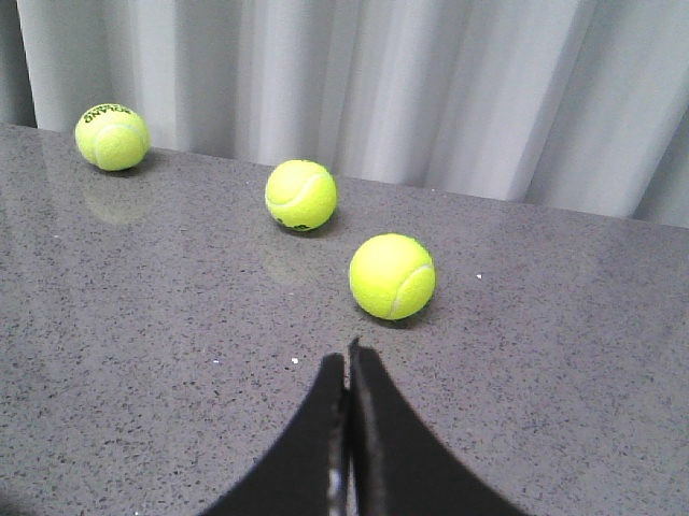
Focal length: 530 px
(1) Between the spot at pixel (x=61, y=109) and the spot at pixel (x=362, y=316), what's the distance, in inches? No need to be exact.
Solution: roughly 17in
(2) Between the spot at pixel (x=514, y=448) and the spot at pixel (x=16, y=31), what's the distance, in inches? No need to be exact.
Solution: roughly 25in
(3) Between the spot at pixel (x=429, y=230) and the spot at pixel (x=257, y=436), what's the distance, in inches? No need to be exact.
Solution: roughly 12in
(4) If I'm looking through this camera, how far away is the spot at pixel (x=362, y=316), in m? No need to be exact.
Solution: roughly 0.42m
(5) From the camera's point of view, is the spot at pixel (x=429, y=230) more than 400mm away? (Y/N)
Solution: Y
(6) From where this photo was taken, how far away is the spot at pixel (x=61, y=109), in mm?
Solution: roughly 611mm
